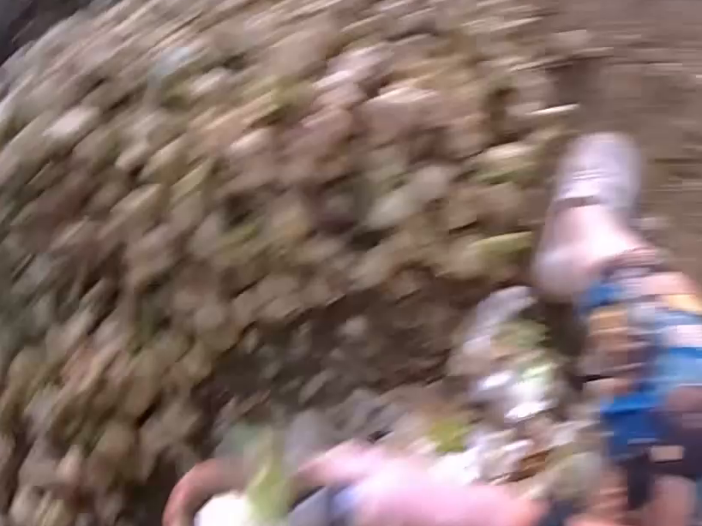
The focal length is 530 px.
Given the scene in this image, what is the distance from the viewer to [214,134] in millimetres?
590

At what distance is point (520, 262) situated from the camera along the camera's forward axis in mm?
587

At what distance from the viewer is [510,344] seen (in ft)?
1.93

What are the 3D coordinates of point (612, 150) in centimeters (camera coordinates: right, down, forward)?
(31.9, -15.4, 60.2)

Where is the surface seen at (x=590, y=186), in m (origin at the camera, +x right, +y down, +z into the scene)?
(0.279, -0.099, 0.583)

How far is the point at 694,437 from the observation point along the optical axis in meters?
0.24

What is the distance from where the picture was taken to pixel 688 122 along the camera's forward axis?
2.059 feet

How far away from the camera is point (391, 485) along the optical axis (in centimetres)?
23.5

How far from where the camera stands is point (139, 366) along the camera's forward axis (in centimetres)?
64.6

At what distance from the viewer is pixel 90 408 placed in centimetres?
60.6

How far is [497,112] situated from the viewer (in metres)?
0.65
